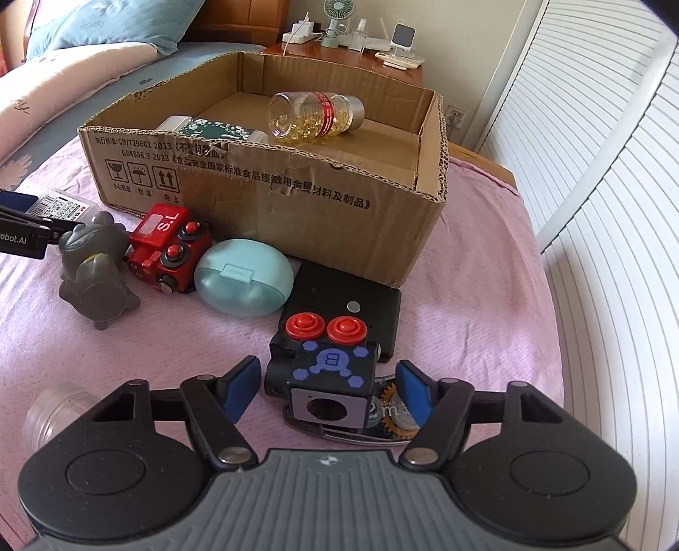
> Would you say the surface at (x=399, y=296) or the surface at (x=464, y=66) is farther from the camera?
the surface at (x=464, y=66)
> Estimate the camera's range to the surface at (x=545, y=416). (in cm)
6.8 centimeters
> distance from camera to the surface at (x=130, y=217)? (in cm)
20.8 centimeters
